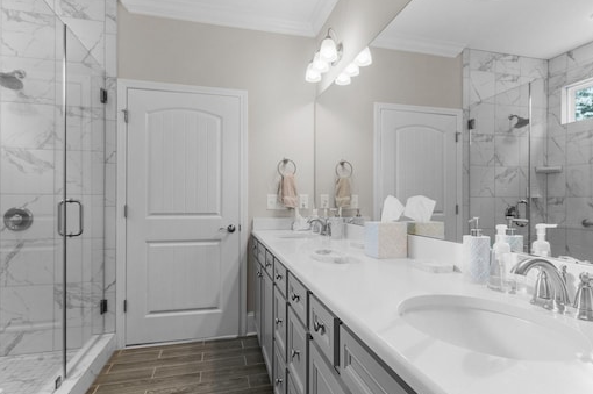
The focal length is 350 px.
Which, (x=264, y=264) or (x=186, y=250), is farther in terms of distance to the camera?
(x=186, y=250)

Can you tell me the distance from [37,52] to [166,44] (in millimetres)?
892

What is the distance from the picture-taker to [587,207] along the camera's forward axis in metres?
0.82

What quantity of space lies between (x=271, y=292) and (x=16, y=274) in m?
1.44

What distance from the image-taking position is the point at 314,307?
1088 mm

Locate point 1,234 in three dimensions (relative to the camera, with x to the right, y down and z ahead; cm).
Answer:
(-156, 20, 200)

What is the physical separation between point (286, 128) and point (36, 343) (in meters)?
2.16

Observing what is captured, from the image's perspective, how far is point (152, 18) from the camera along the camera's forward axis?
9.11 ft

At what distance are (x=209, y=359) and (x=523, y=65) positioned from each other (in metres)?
2.40

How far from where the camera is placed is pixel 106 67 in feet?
8.93

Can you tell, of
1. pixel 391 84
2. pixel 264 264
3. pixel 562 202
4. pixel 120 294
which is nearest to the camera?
pixel 562 202

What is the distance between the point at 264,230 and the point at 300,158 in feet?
2.21

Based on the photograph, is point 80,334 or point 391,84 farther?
point 80,334

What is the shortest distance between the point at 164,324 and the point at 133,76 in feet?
6.17

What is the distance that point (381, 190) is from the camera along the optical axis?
6.15ft

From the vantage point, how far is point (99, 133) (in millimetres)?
2642

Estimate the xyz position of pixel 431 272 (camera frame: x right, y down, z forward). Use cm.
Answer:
(49, 28, 124)

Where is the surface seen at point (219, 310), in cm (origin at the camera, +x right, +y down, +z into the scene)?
(-60, 90, 280)

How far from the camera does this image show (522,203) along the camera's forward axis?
3.37 ft

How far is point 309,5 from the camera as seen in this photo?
8.96 ft

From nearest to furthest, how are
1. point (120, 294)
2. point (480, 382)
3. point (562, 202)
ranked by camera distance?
point (480, 382) < point (562, 202) < point (120, 294)

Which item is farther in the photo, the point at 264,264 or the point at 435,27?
the point at 264,264

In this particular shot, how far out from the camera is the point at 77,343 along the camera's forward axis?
7.58ft
